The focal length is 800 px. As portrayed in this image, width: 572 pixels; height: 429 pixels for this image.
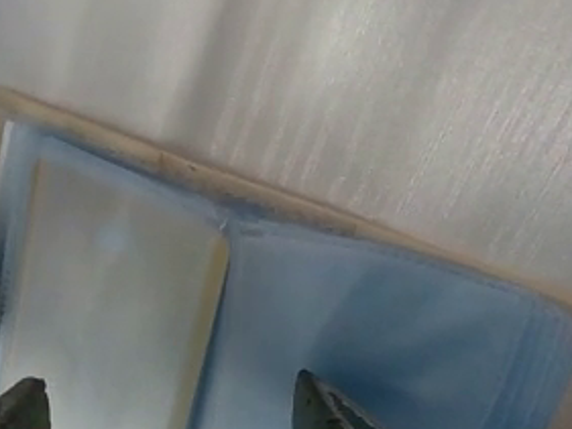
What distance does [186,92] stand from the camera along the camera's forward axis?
16.1 centimetres

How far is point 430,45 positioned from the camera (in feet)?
0.452

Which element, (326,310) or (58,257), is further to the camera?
(58,257)

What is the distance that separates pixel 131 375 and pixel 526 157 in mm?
90

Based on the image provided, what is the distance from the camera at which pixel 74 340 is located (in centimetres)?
17.5

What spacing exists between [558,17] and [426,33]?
2.0 cm

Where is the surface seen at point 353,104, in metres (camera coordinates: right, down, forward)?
(0.011, -0.019, 0.145)

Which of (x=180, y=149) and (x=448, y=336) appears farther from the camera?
(x=180, y=149)

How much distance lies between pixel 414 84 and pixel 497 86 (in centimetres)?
1.4

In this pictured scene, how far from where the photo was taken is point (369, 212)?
0.476 feet

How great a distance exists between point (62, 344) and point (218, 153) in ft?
0.193

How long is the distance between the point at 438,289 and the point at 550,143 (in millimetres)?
29

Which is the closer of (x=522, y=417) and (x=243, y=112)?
(x=522, y=417)

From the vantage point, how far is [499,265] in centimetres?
13.5

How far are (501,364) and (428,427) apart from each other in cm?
1.8

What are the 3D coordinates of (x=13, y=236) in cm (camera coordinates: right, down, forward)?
(-6.4, 0.5, 18.3)

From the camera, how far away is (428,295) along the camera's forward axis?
14.0 centimetres

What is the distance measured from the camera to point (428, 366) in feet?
0.460

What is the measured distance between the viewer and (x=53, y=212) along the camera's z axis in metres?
0.176

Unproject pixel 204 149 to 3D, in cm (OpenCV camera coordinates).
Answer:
(-1.6, -1.3, 16.0)

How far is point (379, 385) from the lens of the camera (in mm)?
144
